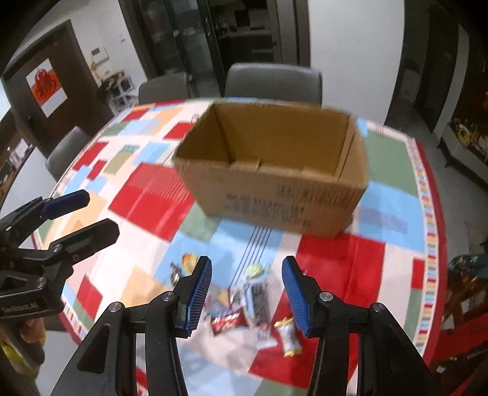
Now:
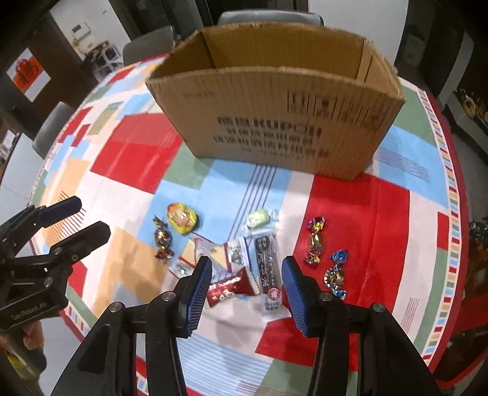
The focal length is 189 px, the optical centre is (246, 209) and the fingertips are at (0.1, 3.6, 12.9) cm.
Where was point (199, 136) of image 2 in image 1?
[210, 203]
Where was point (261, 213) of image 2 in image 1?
[257, 267]
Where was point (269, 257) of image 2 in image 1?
[261, 299]
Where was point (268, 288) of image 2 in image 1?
[260, 322]
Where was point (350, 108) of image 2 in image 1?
[324, 195]
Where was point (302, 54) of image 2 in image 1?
[296, 134]
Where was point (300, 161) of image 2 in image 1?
[290, 226]
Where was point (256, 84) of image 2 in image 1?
[255, 179]
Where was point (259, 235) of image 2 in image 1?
[255, 283]
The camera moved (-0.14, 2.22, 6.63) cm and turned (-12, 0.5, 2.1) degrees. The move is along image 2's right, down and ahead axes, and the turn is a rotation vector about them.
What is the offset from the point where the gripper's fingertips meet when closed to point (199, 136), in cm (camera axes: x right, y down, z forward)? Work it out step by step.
In image 1: (210, 203)
Lens distortion: too large to triangulate
Estimated depth ≈ 21.1 cm
Right of the camera ≈ -5.8 cm
Down from the camera ≈ -9.0 cm
Offset = (right, down, depth) - fingertips = (-5.8, -9.0, 21.1) - (0.1, 3.6, 12.9) = (-5.9, -12.6, 8.2) cm
Between the fingers? no
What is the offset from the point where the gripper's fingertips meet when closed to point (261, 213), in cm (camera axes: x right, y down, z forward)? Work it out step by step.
In image 1: (257, 267)
Lens distortion: too large to triangulate
Estimated depth ≈ 21.9 cm
Right of the camera = (x - centre x) · depth / focal length = (261 - 246) · 21.9 / 189 = 1.7 cm
Down from the camera = (y - centre y) · depth / focal length = (213 - 209) · 21.9 / 189 = 0.5 cm
Offset = (right, down, depth) - fingertips = (1.7, 0.5, 21.9) - (0.1, 3.6, 12.9) = (1.6, -3.1, 9.0) cm
Between the fingers? no
